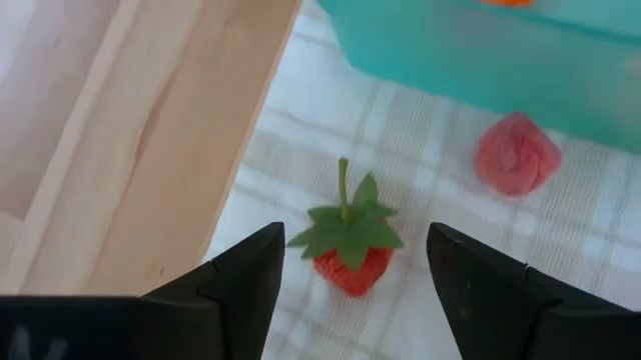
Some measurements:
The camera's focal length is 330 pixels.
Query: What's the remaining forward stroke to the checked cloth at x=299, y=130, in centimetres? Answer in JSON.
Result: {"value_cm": 5.2}
